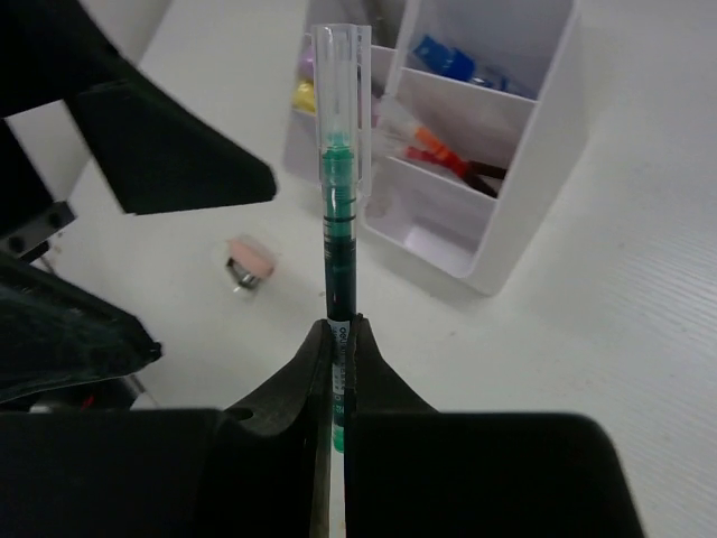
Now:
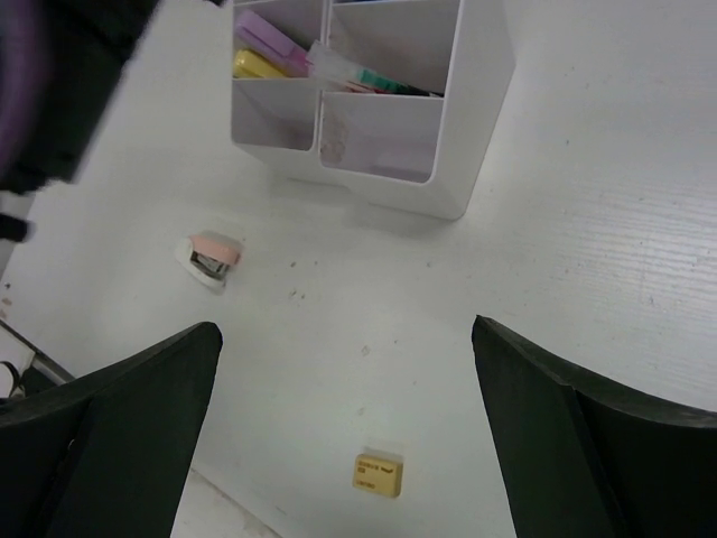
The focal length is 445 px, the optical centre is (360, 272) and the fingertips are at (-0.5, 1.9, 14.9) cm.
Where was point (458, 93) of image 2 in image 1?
[515, 194]
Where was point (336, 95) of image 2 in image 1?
[392, 161]
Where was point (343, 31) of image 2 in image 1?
[409, 92]
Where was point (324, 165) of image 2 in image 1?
[367, 222]
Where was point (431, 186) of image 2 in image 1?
[468, 278]
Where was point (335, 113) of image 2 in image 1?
[388, 173]
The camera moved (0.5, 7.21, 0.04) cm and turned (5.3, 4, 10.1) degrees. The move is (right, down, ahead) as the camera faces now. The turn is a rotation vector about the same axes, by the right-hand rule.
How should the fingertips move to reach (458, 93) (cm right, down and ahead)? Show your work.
Match in image 1: (515, 194)
Lens distortion: small
Without the rotation = (515, 194) rotated by (-5.3, -4, -10.1) degrees = (467, 215)
Shift in y = 215 - 93 = 122 px
Pixels from centre = 215 - 272 = -57 px
Depth = (focal length × move down - pixels from centre × move ahead) / shift = (445 × 7.21 - (-57) × 0.04) / 122 = (3208.45 - (-2.28)) / 122 = 3210.73 / 122 = 26.3 cm
Right of the camera ≈ 5.9 cm
Down from the camera ≈ -10.7 cm
From the fingertips = (right, down, depth) - fingertips = (5.9, -10.7, 26.3) - (-0.5, 1.9, 14.9) = (6.4, -12.6, 11.4) cm
Is that point where the fingertips would close? no
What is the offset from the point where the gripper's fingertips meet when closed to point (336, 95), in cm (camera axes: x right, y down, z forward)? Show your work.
Match in image 1: (392, 161)
Lens distortion: small
Without the rotation = (392, 161) rotated by (-5.3, -4, -10.1) degrees = (345, 203)
Shift in y = 203 - 95 = 108 px
Pixels from centre = 203 - 272 = -69 px
Depth = (focal length × move down - pixels from centre × move ahead) / shift = (445 × 7.21 - (-69) × 0.04) / 108 = (3208.45 - (-2.76)) / 108 = 3211.21 / 108 = 29.7 cm
Right of the camera = (x - centre x) × depth / focal length = (336 - 360) × 29.7 / 445 = -1.6 cm
Down from the camera = (y - centre y) × depth / focal length = (95 - 272) × 29.7 / 445 = -11.8 cm
From the fingertips = (right, down, depth) - fingertips = (-1.6, -11.8, 29.7) - (-0.5, 1.9, 14.9) = (-1.1, -13.7, 14.8) cm
Is that point where the fingertips would close? no
